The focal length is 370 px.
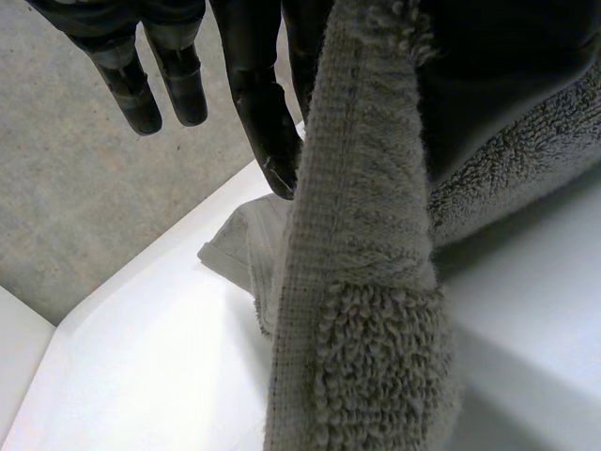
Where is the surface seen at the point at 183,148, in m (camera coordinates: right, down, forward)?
(-0.210, -0.142, 0.656)

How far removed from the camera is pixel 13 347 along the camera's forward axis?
0.513m

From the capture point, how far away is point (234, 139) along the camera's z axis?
0.687 metres

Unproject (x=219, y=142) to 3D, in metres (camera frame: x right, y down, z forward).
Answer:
(-0.151, -0.159, 0.678)

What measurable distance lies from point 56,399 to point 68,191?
34.4cm

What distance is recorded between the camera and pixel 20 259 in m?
0.595

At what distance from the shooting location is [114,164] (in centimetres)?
61.8

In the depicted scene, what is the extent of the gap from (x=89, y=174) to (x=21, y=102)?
0.135 metres

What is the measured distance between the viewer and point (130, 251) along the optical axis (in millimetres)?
658

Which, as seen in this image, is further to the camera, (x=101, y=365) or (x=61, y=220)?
(x=61, y=220)

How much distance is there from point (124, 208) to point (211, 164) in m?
0.170

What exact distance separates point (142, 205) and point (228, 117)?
0.220 meters

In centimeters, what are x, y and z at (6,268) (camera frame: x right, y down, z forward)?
(-47.7, 6.4, 59.0)

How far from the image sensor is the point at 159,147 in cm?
63.9

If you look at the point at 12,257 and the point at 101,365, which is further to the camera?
the point at 12,257

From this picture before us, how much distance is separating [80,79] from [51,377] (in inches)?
17.22

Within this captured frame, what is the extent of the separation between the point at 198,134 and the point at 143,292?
30.6 centimetres

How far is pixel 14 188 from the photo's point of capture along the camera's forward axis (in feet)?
1.876

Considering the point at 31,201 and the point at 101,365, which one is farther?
the point at 31,201

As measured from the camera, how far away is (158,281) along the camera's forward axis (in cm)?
49.6

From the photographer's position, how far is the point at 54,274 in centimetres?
61.9
